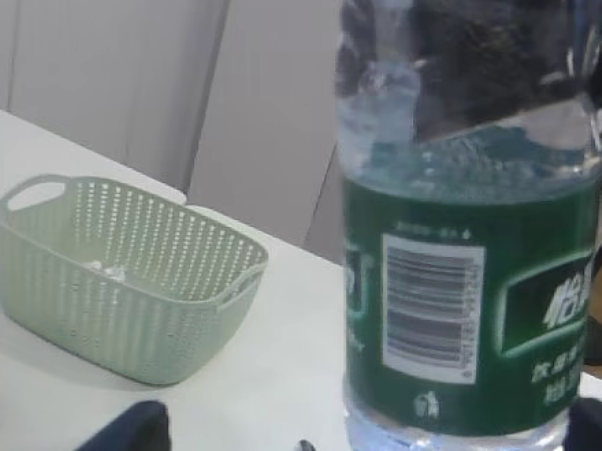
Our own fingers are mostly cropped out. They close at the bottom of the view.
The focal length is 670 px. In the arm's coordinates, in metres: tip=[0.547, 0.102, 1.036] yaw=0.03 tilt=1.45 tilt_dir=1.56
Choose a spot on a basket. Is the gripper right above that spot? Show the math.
Basket: pixel (122, 293)
Where the gripper would land: below the image
Gap right in the image ≈ -0.115 m
Gap up in the image ≈ 0.335 m
Image right, in the arm's axes = (cos(yaw), sin(yaw)) = (cos(0.03), sin(0.03)) = (1.000, 0.030)
Image up, in the arm's axes = (-sin(yaw), cos(yaw)) = (-0.030, 1.000)
Move = gap right · image right + gap up · image up = -0.115 · (1.000, 0.030) + 0.335 · (-0.030, 1.000) = (-0.125, 0.332) m
Target = tip + move = (0.547, 0.102) + (-0.125, 0.332) = (0.422, 0.434) m
Distance to move = √((-0.125)² + 0.332²) = 0.355 m
Lined up (within 0.02 m)? 0.355 ≥ 0.02, so no
